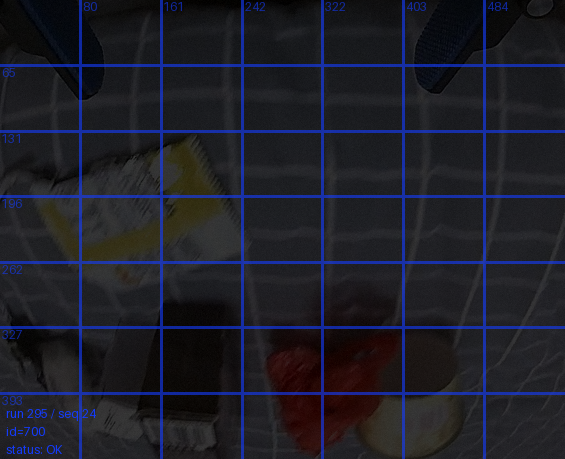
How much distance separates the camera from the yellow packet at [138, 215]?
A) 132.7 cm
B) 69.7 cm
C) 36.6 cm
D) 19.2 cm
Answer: D
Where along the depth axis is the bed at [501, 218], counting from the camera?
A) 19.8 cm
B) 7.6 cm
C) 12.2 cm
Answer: A
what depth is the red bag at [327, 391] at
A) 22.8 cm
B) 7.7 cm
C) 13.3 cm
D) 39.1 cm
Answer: A
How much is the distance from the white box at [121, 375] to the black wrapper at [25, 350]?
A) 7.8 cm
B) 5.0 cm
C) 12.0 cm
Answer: C
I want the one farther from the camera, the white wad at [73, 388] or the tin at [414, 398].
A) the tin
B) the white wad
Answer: B
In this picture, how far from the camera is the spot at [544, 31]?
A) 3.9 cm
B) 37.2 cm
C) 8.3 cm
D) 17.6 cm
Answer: D
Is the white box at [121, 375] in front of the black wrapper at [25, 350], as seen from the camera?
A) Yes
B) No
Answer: A
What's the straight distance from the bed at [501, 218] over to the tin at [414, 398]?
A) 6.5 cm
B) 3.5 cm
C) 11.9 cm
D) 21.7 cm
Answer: C
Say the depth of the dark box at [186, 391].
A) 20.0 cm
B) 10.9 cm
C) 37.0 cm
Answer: A
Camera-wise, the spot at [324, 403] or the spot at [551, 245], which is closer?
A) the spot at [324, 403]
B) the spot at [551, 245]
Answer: B
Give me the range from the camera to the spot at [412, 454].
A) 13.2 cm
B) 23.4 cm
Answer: B
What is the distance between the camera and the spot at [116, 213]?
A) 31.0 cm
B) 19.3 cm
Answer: B
